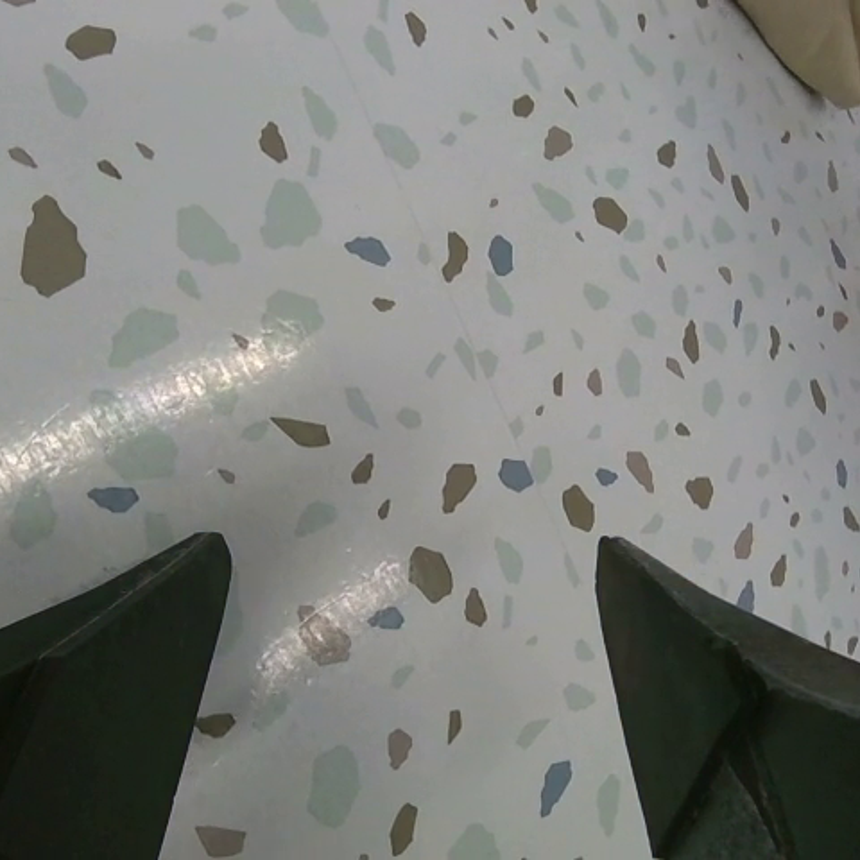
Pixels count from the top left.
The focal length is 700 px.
Is the gap between the fingertips and the beige cloth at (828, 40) smaller than 80 centimetres?
(1) No
(2) Yes
(2)

